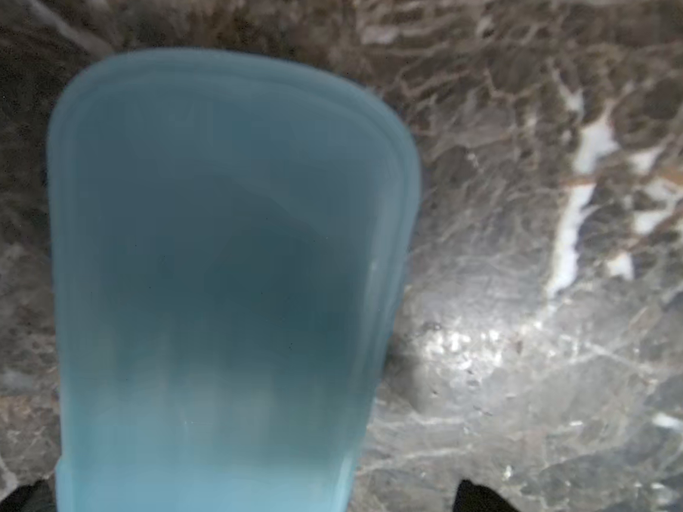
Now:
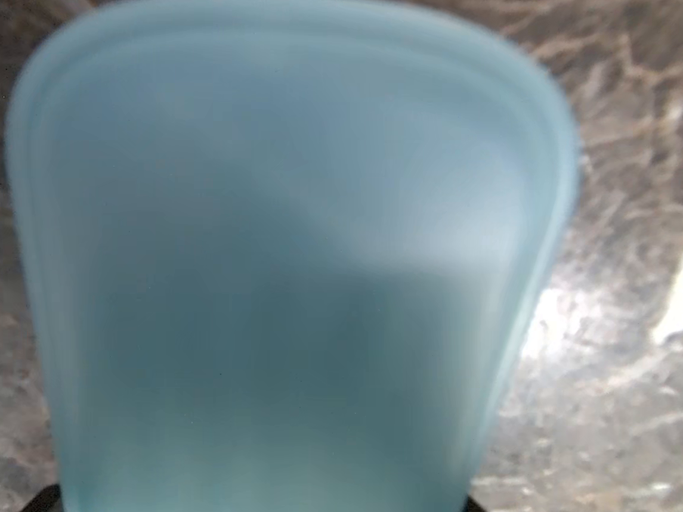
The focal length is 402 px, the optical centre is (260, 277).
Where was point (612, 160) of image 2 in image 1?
[492, 156]
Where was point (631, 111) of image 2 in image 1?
[500, 121]
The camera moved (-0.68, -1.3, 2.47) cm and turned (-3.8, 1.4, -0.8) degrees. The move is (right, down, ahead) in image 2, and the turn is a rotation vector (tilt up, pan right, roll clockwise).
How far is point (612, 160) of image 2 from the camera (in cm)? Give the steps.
Match in image 1: (492, 156)
Lens distortion: small, but non-square pixels can throw off triangulation
Depth ≈ 6.5 cm
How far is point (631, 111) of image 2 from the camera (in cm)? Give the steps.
Match in image 1: (500, 121)
Lens distortion: small, but non-square pixels can throw off triangulation
Depth ≈ 6.2 cm
